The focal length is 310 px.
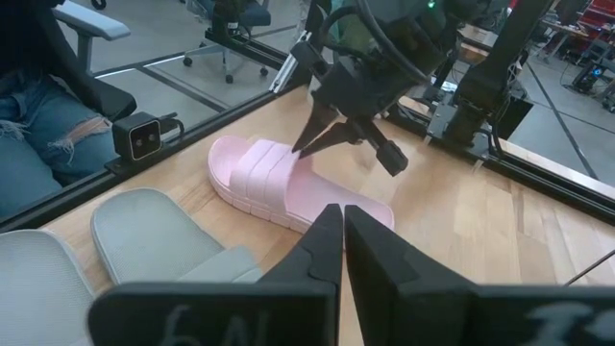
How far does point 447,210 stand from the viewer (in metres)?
0.474

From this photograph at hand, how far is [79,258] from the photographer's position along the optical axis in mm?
275

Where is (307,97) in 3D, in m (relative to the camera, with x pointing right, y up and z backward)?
(0.003, 0.157, -0.653)

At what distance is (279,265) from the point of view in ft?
0.206

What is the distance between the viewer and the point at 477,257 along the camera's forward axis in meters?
0.411

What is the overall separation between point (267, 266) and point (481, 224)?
1.125ft

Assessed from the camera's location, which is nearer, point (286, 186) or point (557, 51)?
point (286, 186)

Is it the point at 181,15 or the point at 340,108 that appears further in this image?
the point at 181,15

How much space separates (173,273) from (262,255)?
95mm

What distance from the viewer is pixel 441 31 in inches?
10.81

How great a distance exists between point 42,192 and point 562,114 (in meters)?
4.924

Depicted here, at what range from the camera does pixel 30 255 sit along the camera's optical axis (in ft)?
0.781

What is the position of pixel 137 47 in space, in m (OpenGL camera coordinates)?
(-1.411, 1.051, -2.593)

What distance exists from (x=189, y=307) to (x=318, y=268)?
0.032 meters

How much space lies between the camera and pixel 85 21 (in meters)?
0.705

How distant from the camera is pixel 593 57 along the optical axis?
4.263 metres

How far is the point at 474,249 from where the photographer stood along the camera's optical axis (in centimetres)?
42.1

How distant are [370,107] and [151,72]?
247.9 centimetres

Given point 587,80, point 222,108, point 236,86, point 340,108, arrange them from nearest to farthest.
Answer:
point 340,108 < point 222,108 < point 236,86 < point 587,80

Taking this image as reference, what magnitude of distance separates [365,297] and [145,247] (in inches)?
10.19

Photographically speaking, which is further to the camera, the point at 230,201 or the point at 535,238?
the point at 535,238

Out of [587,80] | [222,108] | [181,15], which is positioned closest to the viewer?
[222,108]

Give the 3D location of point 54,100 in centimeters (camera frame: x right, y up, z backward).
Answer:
(-59.7, 17.1, -73.0)
